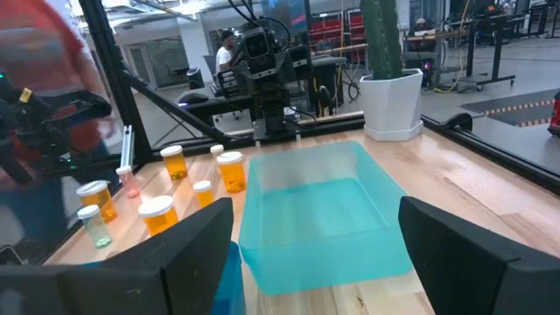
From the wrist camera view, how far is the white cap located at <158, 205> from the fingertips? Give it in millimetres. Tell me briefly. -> My estimate: 330 millimetres.
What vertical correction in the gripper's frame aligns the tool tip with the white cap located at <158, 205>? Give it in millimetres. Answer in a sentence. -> The gripper's vertical error to the white cap located at <158, 205>, expressed in its own frame, is 134 millimetres down.
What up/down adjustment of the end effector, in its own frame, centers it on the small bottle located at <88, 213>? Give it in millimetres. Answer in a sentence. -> For the arm to point straight at the small bottle located at <88, 213>, its up/down shift in the tool frame is 161 millimetres down.
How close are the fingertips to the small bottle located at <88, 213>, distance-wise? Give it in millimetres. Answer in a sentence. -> The small bottle located at <88, 213> is 428 millimetres away.
